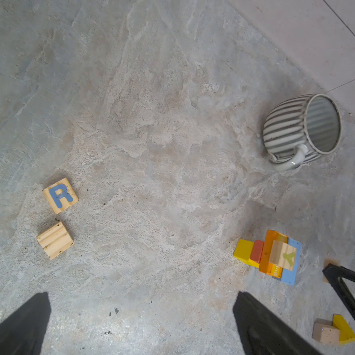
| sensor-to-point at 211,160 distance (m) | 0.337 |
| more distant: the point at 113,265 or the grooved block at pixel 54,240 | point at 113,265 |
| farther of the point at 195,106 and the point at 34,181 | point at 195,106 |
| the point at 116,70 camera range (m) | 0.267 |
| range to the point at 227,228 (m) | 0.344 |
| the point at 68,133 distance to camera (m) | 0.230 |
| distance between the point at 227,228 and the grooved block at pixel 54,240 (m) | 0.259 |
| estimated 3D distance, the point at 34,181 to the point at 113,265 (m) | 0.139 |
